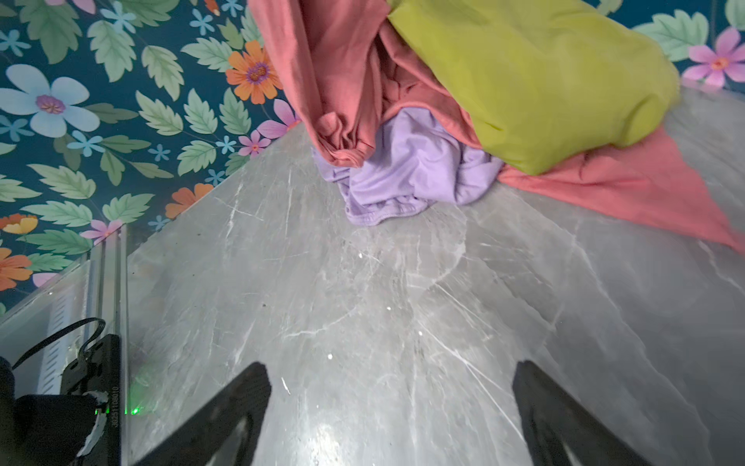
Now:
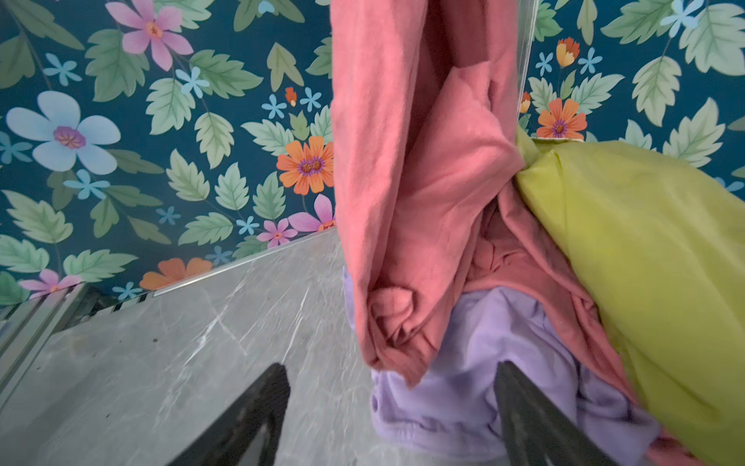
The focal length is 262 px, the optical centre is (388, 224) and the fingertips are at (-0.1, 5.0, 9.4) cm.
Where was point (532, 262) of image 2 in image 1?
[426, 86]
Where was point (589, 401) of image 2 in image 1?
[466, 162]
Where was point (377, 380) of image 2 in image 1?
[347, 200]
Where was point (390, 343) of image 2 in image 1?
[338, 149]
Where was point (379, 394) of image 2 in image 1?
[349, 204]
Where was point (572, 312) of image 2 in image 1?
[457, 112]
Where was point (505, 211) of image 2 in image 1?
[392, 52]
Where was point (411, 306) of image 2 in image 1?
[339, 120]
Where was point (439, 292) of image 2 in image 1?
[355, 106]
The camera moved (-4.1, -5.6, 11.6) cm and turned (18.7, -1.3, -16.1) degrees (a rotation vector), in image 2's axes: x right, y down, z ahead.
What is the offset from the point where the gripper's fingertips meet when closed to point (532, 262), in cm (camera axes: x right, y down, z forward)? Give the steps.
Match in image 1: (426, 86)
Lens distortion: small
Corrected for the turn = (426, 86) rotated by (-18.7, 1.3, 16.1) degrees = (450, 195)
Shift in x = 450 - 532 = -82 px
Pixels from centre = 450 - 388 = 62 px
Depth = (focal length * move right - pixels from centre * move ahead) / shift = (262 * (-4.1) - 62 * 11.6) / (-82) = (-1074.2 - 719.2) / (-82) = -1793.4 / (-82) = 21.9 cm
Right of the camera ≈ 12.0 cm
Down from the camera ≈ 3.0 cm
Offset = (right, down, depth) - fingertips = (12.0, 3.0, 21.9) - (-0.1, 5.0, 9.4) = (12.1, -2.0, 12.5) cm
Is that point where the fingertips would close? no
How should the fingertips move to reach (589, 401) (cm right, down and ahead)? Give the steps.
Match in image 1: (466, 162)
Lens distortion: small, but non-square pixels can throw off triangulation
Estimated depth ≈ 17.9 cm
Right of the camera ≈ 13.7 cm
Down from the camera ≈ 11.4 cm
Offset = (right, down, depth) - fingertips = (13.7, 11.4, 17.9) - (-0.1, 5.0, 9.4) = (13.8, 6.4, 8.5) cm
Is that point where the fingertips would close? no
